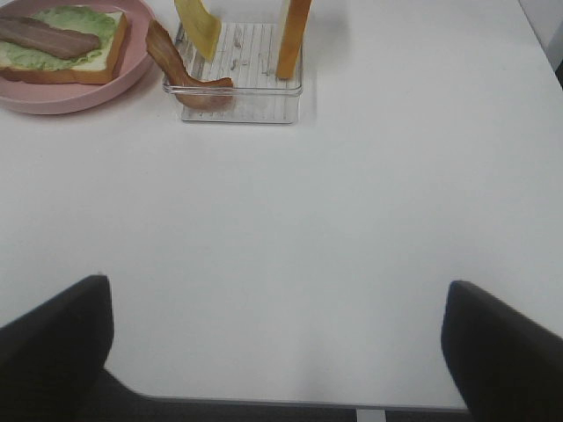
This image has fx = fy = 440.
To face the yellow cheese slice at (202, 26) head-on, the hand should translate 80 millimetres to the left and 72 millimetres up.
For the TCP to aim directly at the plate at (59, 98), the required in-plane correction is 224 millimetres to the left and 2 millimetres up.
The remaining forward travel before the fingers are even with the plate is 372 millimetres.
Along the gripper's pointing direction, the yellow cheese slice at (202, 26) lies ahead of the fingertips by 434 millimetres.
